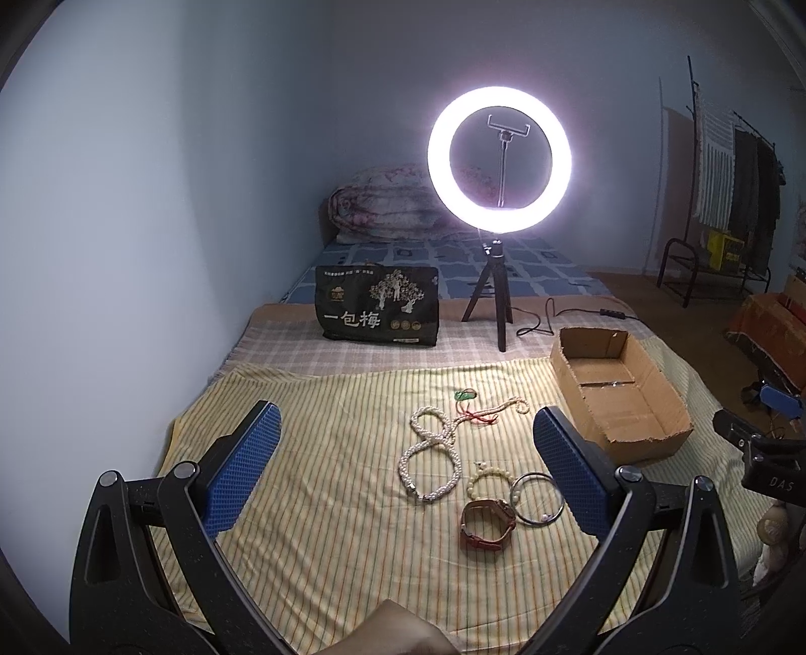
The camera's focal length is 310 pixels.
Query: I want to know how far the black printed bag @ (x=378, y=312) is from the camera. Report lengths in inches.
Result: 22.4 in.
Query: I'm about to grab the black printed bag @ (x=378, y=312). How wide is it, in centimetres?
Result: 14.5 cm.
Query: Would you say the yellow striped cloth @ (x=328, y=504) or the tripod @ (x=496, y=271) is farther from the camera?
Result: The tripod.
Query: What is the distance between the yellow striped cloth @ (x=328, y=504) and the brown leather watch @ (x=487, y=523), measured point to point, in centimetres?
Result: 17.8 cm.
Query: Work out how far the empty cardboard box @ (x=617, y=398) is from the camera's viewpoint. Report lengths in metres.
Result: 0.405 m.
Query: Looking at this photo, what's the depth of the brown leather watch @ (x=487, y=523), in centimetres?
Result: 27.2 cm.
